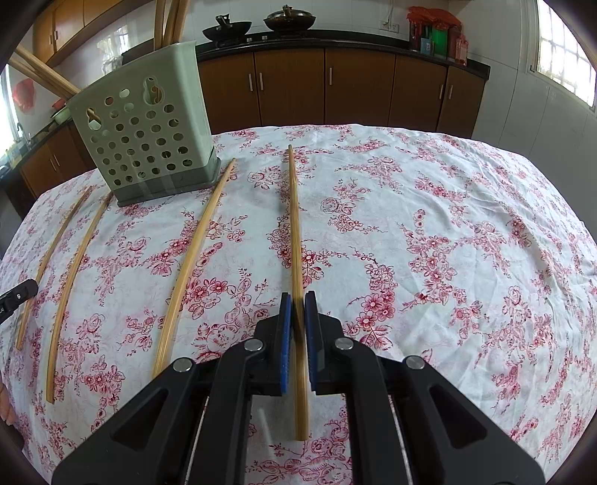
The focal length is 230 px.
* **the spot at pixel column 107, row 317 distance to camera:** 4.6 in
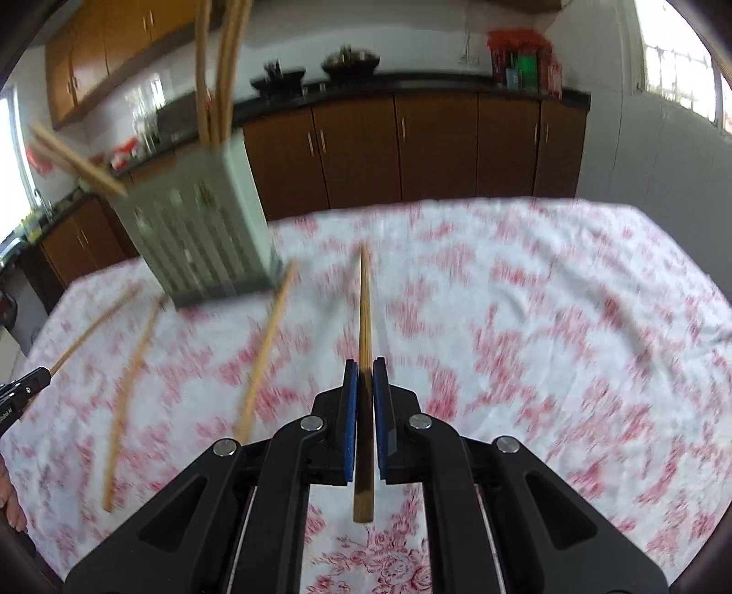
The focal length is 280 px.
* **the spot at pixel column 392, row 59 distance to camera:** 49.2 in
